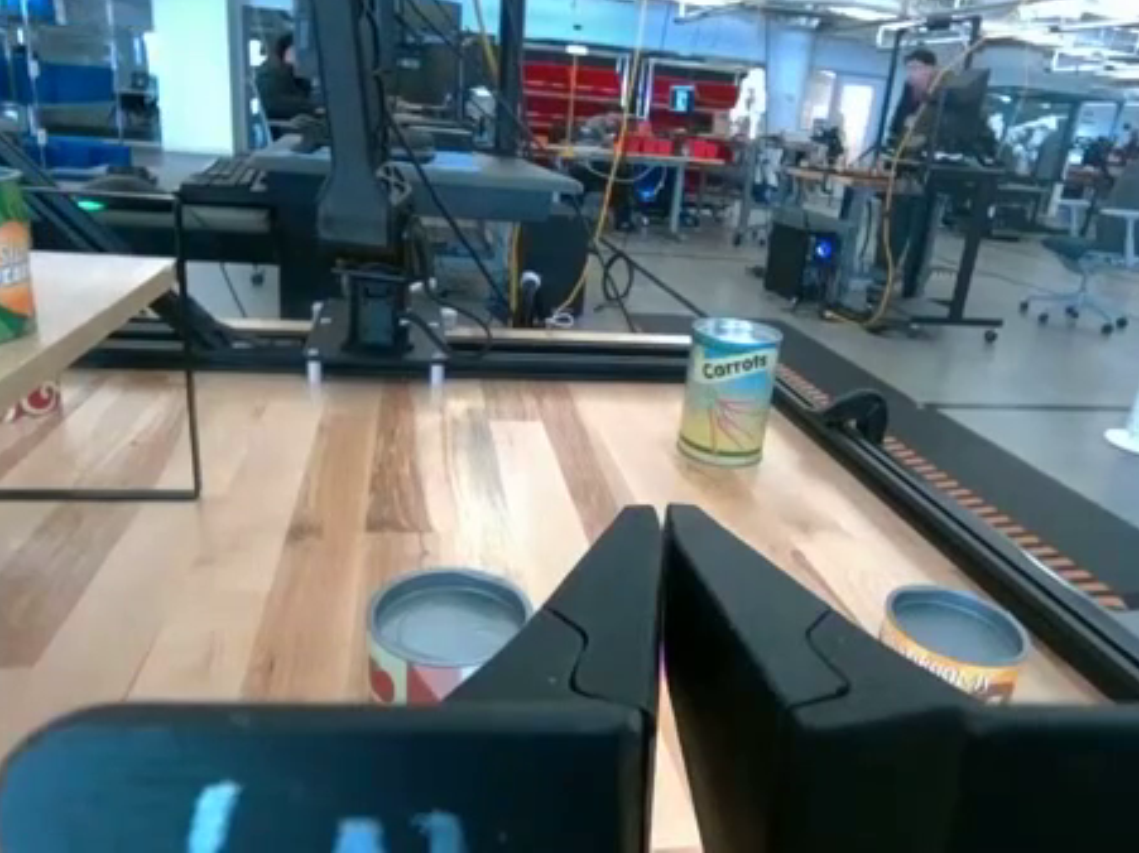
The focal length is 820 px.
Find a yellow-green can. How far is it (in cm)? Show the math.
Position in the image: (733, 344)
Edges: (717, 462), (739, 322)
Apparent span = √((739 − 717)² + (462 − 322)²) = 142 px
Real span ≈ 10.6 cm
Distance from the camera = focal length × real span / apparent span = 820 × 10.6 / 142 = 61.2 cm
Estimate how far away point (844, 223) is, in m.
5.062
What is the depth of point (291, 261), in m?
1.122
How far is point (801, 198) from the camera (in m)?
5.099
